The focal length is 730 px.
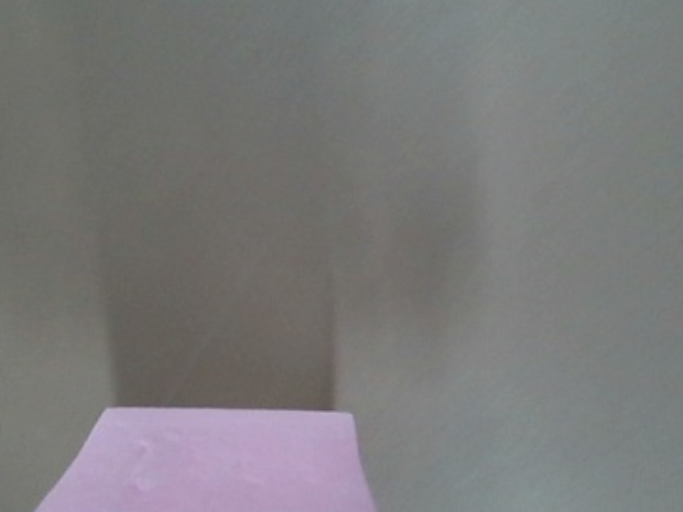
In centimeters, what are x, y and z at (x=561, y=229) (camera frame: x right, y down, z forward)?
(5.9, -0.7, 20.2)

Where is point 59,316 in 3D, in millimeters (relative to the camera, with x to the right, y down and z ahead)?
(-85, 18, 211)

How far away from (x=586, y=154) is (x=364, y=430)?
9.6cm

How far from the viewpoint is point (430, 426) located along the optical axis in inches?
8.18

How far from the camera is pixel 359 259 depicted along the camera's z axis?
0.21 metres

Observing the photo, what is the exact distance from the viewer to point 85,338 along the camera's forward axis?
211 millimetres

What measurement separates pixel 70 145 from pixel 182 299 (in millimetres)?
56

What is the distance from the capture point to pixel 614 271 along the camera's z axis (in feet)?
0.67

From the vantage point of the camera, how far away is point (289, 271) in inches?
8.14

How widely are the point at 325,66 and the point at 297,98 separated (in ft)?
0.04

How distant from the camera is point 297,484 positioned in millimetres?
127

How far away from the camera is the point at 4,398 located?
21.3cm

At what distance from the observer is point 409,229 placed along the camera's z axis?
0.20 meters

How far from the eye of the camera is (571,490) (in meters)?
0.21

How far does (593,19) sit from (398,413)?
0.385 ft

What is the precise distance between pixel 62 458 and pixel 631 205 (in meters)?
0.18

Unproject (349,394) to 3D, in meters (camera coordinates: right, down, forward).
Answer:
(0.002, 0.040, 0.208)

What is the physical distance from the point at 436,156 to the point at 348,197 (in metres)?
0.03
